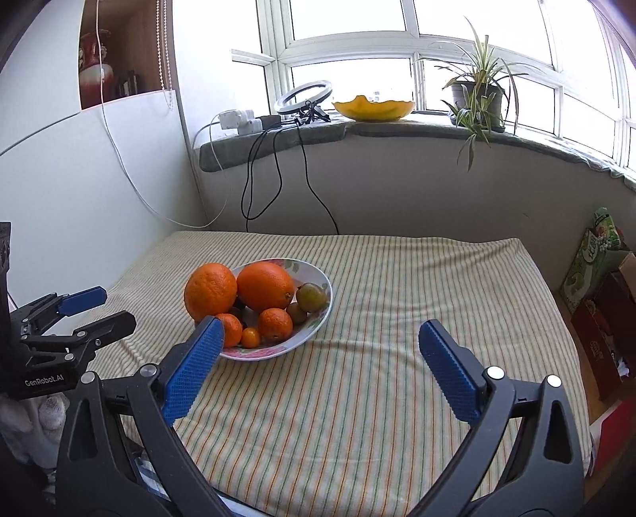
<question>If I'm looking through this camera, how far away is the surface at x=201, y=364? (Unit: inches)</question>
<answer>3.2 in.</answer>
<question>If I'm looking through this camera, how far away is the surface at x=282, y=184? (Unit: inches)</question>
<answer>22.2 in.</answer>
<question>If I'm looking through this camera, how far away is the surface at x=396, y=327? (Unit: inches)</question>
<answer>10.5 in.</answer>
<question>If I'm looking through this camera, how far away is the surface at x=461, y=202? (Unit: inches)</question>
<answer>19.0 in.</answer>
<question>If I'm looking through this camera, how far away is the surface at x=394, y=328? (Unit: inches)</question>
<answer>10.4 in.</answer>
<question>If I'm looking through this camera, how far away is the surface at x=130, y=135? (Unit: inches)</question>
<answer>15.9 in.</answer>
